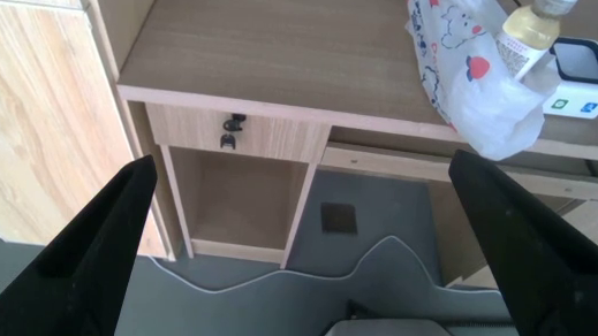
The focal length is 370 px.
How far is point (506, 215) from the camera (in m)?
0.100
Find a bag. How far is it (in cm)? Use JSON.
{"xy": [487, 105], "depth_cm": 43.2}
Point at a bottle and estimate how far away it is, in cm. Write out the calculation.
Pixel: (531, 29)
Opposite edges: (517, 8), (553, 42)
Size in pixels = sqrt((553 - 517)^2 + (42 - 8)^2) = 50 px
Actual size ≈ 5.9 cm
Depth = focal length * actual size / size in pixels = 370 * 5.9 / 50 = 43.7 cm
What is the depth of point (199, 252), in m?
1.059
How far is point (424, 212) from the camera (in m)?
1.214
